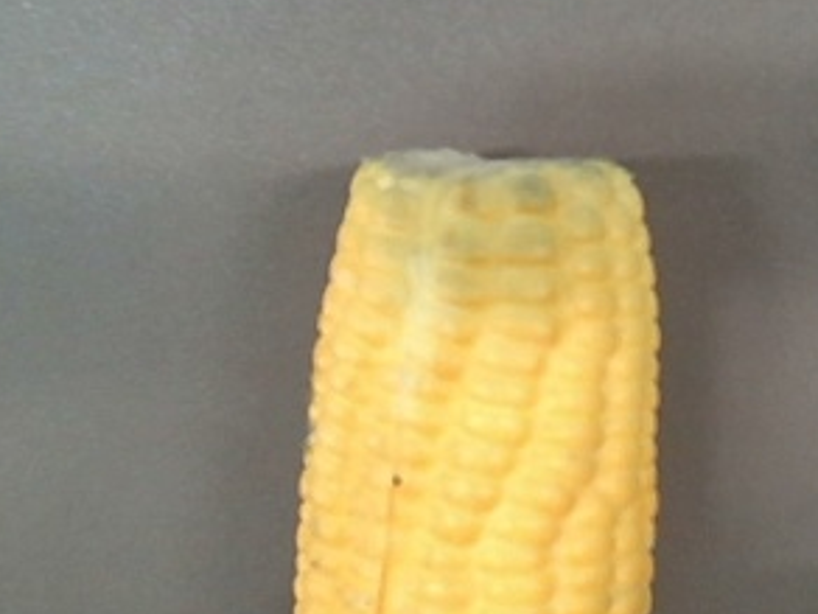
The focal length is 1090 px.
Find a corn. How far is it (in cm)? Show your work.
Position in the image: (477, 475)
Opposite edges: (299, 565), (649, 584)
Size in the image = √((649 - 299)² + (584 - 565)²) = 351 px
Physical size ≈ 4.4 cm
Depth = focal length · physical size / size in the image = 1090 · 4.4 / 351 = 13.7 cm
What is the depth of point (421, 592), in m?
0.128
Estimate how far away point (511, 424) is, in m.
0.125
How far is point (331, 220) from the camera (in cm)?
15.7
